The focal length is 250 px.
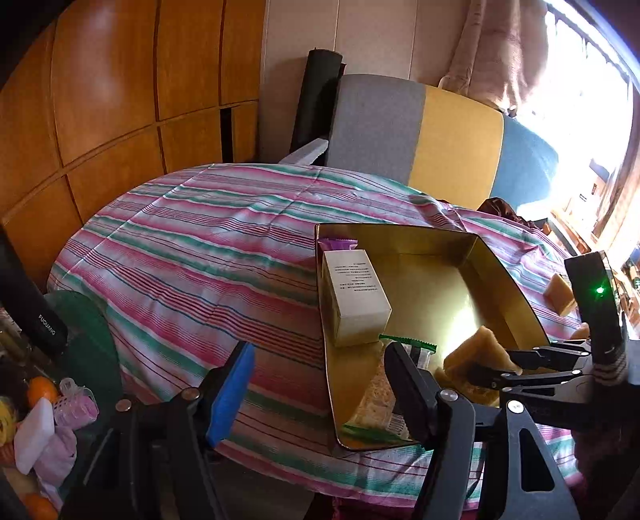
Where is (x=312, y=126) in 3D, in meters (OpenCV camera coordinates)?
(-0.029, -0.720, 0.993)

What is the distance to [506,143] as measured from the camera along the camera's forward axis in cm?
70.6

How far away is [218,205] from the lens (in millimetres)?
457

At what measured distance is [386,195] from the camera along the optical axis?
1.728 feet

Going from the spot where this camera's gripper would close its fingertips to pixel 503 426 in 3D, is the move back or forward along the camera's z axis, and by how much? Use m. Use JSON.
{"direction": "back", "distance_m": 0.077}

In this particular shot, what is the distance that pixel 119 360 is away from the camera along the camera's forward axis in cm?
21.2

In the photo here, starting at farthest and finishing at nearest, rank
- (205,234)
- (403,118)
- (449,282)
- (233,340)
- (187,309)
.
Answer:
(403,118) → (205,234) → (449,282) → (187,309) → (233,340)

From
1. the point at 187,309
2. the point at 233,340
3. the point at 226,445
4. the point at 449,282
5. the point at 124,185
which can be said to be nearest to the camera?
the point at 226,445

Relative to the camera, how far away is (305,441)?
0.588 ft

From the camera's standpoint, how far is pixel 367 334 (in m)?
0.238

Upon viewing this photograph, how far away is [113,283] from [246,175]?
41.1cm

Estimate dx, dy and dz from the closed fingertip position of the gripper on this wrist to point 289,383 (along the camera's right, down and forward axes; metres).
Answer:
(-0.027, 0.063, 0.087)

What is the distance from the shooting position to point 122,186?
1.804ft

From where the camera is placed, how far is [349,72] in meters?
0.882

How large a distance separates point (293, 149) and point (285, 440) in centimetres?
123.2

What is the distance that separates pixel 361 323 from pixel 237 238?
0.828 feet

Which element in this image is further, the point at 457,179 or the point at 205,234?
the point at 457,179

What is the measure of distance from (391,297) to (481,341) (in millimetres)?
142

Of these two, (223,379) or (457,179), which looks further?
(457,179)

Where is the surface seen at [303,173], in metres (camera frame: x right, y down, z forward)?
(-0.036, -0.260, 0.561)

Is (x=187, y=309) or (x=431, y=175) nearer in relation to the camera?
(x=187, y=309)

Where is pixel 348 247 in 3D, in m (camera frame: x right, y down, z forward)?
(0.040, -0.044, 0.323)

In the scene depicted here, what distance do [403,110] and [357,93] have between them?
214mm

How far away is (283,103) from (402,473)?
5.036 ft

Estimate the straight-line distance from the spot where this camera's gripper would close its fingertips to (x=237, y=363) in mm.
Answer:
49

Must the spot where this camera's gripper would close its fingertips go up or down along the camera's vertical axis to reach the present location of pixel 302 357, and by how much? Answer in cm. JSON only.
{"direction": "down", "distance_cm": 4.4}

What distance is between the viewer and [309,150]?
82.4 cm
